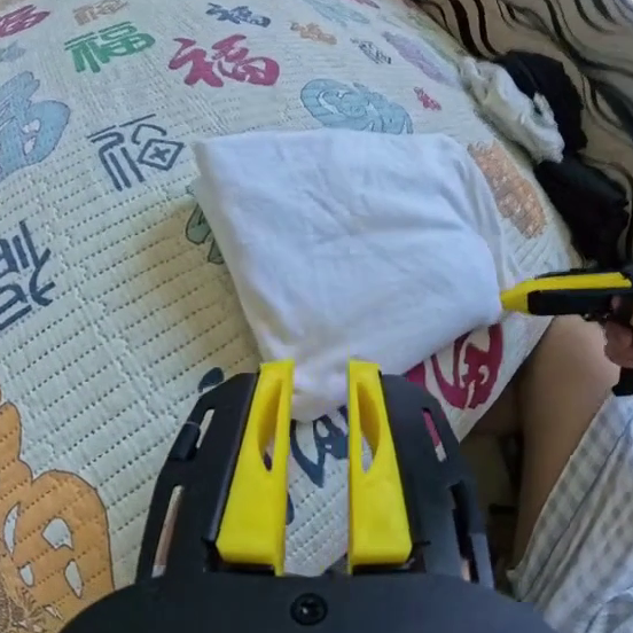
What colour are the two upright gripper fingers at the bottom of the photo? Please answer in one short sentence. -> The two gripper fingers are yellow.
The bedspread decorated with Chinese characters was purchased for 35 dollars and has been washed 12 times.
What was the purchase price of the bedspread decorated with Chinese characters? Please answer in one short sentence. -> The bedspread was purchased for 35 dollars.
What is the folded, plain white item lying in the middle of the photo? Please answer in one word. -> Cloth
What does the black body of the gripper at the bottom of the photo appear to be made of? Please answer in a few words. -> Hard plastic
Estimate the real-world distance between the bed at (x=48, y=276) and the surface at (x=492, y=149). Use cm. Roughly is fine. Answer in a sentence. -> The real-world distance between the bed at (x=48, y=276) and the surface at (x=492, y=149) is approximately 60 cm.
